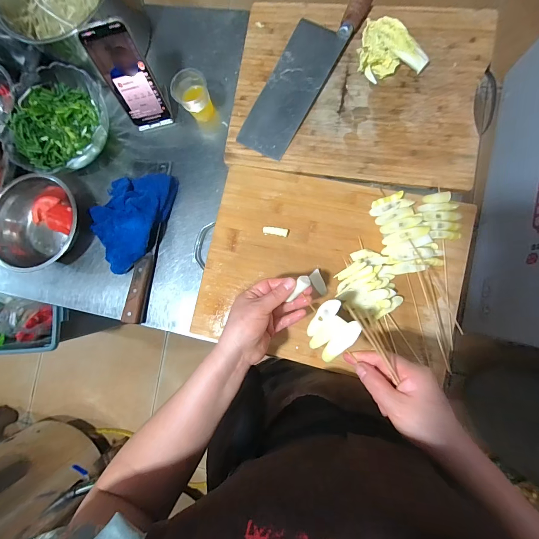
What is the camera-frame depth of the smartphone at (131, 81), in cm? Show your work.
Opposite edges: (95, 22), (157, 128)
Real size parallel to the image plane ≈ 19.9 cm
Size in pixels = √((157 − 95)² + (128 − 22)²) = 123 px
Focal length ≈ 300 px
Depth = focal length × real size ÷ size in pixels = 300 × 19.9 ÷ 123 = 48.5 cm
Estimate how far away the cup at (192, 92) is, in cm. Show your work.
Opposite edges: (183, 69), (200, 123)
Real size parallel to the image plane ≈ 9.7 cm
Size in pixels = √((200 − 183)² + (123 − 69)²) = 57 px
Depth = focal length × real size ÷ size in pixels = 300 × 9.7 ÷ 57 = 51.1 cm
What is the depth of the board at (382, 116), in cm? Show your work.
Opposite edges: (235, 96), (475, 96)
Real size parallel to the image plane ≈ 39.2 cm
Size in pixels = 475 − 235 = 240 px
Depth = focal length × real size ÷ size in pixels = 300 × 39.2 ÷ 240 = 49.0 cm
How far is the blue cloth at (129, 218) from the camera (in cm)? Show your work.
Opposite edges: (174, 176), (105, 259)
Real size parallel to the image plane ≈ 18.7 cm
Size in pixels = √((174 − 105)² + (259 − 176)²) = 108 px
Depth = focal length × real size ÷ size in pixels = 300 × 18.7 ÷ 108 = 51.9 cm
